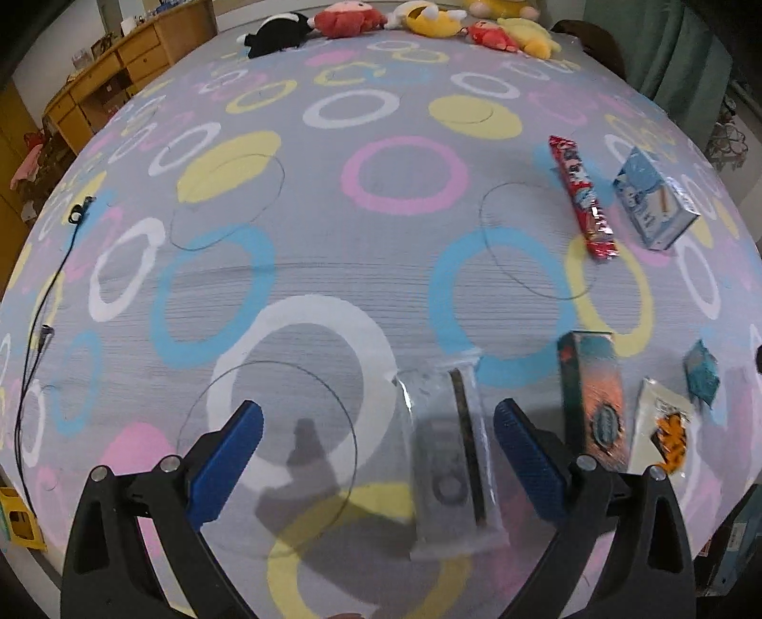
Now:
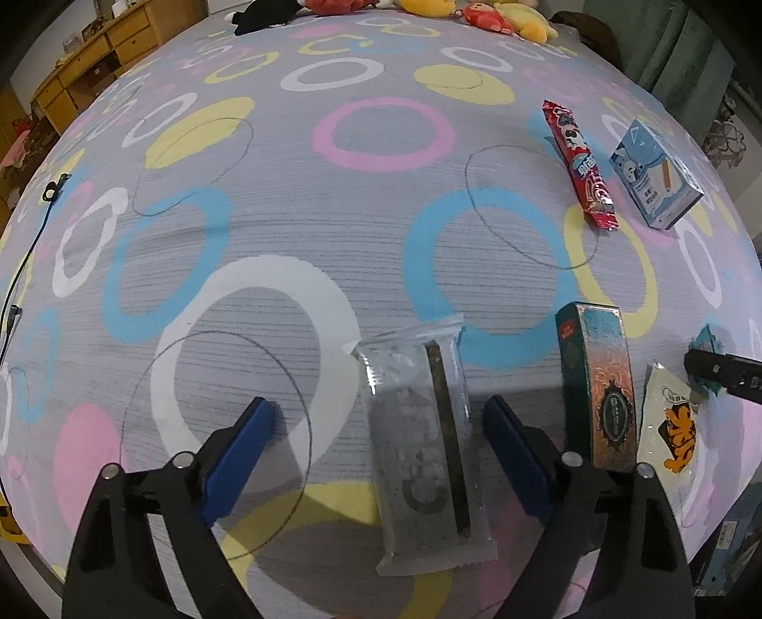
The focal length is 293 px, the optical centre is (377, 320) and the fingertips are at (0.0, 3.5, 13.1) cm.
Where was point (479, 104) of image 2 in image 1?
[489, 140]
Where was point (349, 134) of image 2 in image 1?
[374, 177]
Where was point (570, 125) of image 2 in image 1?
[574, 160]
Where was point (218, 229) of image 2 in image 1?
[263, 269]
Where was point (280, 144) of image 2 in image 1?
[311, 186]
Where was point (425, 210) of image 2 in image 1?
[444, 251]
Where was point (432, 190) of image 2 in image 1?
[450, 233]
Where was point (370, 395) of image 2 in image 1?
[406, 414]
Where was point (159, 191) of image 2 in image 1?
[197, 226]
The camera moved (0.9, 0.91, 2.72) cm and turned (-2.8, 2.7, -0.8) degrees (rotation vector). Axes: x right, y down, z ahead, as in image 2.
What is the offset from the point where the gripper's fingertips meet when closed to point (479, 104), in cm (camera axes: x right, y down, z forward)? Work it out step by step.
Same point in image 1: (489, 140)
Lens distortion: too large to triangulate
Estimated depth ~ 19.8 cm
Right of the camera ~ 9.1 cm
Down from the camera ~ -19.3 cm
From the fingertips = (right, down, depth) - fingertips = (9.1, -19.3, 19.8) - (0.0, 3.5, 13.1) = (9.1, -22.8, 6.7) cm
Would the fingertips close on that exact spot? no
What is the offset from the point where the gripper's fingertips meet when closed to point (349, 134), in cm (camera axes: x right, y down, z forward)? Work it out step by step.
Same point in image 1: (374, 177)
Lens distortion: too large to triangulate
Estimated depth ~ 17.2 cm
Right of the camera ~ -1.9 cm
Down from the camera ~ -12.8 cm
From the fingertips = (right, down, depth) - fingertips = (-1.9, -12.8, 17.2) - (0.0, 3.5, 13.1) = (-1.9, -16.3, 4.1) cm
Would the fingertips close on that exact spot? no
